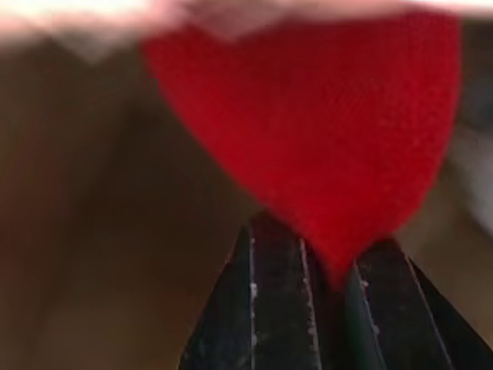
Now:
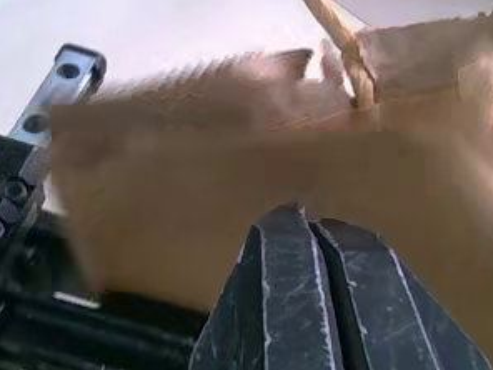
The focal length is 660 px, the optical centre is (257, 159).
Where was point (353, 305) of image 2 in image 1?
on the gripper
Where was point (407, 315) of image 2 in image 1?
on the gripper
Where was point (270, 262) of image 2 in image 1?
on the gripper
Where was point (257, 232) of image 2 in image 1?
on the gripper
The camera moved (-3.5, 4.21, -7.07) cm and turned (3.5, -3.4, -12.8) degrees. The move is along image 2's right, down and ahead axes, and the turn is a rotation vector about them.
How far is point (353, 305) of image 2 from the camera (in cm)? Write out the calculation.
In image 1: it moves with the camera, so can't triangulate
Estimated depth ≈ 7.0 cm
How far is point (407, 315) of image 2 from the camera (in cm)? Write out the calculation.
In image 1: it moves with the camera, so can't triangulate
Estimated depth ≈ 6.9 cm
